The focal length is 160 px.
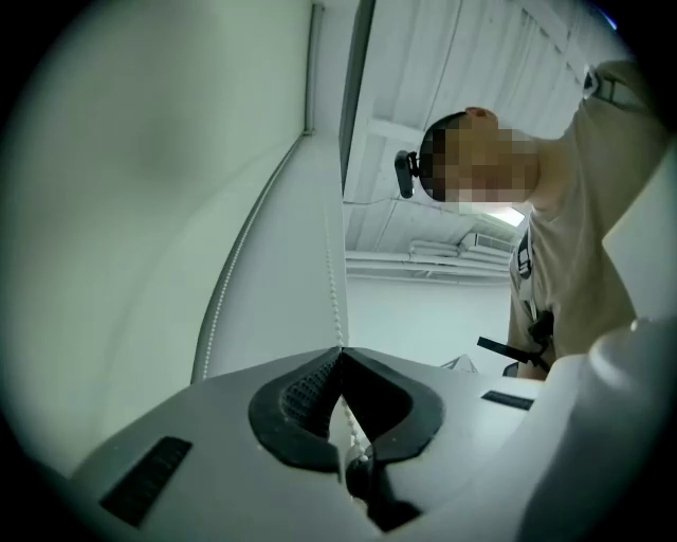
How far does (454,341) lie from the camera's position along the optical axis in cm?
175.5

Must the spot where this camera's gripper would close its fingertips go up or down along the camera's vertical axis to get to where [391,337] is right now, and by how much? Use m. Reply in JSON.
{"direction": "down", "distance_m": 0.738}

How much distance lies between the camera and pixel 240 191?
0.26 meters

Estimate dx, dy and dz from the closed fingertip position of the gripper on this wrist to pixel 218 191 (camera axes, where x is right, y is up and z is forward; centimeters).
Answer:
(-18.8, 17.2, 8.2)

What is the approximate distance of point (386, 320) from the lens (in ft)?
6.12

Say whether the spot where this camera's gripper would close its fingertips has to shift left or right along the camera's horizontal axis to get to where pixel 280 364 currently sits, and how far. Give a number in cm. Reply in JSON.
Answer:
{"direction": "left", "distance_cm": 4.0}

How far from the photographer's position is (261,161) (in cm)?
33.3

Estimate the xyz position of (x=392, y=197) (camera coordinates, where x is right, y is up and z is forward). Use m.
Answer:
(0.563, 0.762, 1.542)

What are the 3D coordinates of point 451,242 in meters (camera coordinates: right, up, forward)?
(1.663, 0.405, 2.077)

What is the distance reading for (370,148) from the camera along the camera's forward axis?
1130 millimetres

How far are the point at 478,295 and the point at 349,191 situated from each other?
2649mm

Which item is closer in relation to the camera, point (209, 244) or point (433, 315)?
point (209, 244)

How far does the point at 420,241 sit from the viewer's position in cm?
200.8

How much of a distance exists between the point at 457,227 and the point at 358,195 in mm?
1455

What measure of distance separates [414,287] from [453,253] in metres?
0.77

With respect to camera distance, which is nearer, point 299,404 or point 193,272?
point 299,404

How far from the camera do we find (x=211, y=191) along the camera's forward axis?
0.17 m

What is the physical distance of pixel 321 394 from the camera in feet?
0.26

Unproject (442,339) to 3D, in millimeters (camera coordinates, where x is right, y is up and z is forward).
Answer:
(1340, -895, 1765)

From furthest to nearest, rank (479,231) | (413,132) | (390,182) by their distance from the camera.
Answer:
1. (479,231)
2. (390,182)
3. (413,132)

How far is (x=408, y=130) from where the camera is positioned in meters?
0.94

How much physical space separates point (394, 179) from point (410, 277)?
1410mm

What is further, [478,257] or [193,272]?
[478,257]

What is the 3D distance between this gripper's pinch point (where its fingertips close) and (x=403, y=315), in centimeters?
205.0

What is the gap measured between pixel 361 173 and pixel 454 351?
2.36m

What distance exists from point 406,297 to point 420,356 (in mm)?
766

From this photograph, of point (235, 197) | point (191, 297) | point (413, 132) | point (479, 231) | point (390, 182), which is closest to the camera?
point (191, 297)
